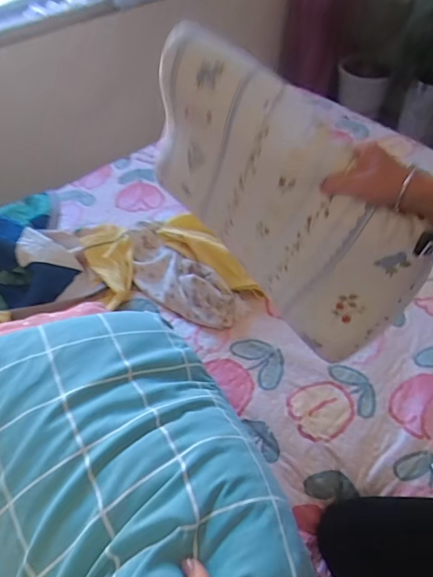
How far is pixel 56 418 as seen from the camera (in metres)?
0.51

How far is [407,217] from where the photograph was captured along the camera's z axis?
511 mm

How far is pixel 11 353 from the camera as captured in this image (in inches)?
23.28

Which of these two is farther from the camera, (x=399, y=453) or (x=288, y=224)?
(x=399, y=453)

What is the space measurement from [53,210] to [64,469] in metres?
0.94

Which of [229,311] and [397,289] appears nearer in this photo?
[397,289]

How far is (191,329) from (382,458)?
471mm

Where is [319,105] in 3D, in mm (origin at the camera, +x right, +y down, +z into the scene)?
(392, -698, 1647)

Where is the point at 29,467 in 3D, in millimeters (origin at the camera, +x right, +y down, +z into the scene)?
(-210, 201, 477)

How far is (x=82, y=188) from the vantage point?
132.4 cm

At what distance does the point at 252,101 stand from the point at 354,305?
30.1 centimetres

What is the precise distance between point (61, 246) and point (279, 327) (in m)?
0.56

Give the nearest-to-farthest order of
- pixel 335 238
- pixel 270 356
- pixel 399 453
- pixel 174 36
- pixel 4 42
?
1. pixel 335 238
2. pixel 174 36
3. pixel 399 453
4. pixel 270 356
5. pixel 4 42

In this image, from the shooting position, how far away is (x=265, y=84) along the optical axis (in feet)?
1.79

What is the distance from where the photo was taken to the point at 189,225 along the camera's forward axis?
1.09m

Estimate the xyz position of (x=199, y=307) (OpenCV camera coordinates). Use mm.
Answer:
(-38, 43, 988)

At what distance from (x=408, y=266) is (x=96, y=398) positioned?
1.382 feet

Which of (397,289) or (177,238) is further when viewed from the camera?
(177,238)

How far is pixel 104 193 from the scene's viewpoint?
132.0 centimetres

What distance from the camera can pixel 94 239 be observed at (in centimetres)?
108.6

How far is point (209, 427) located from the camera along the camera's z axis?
1.685ft

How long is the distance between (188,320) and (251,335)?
5.95 inches

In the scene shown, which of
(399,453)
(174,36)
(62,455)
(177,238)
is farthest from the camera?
(177,238)
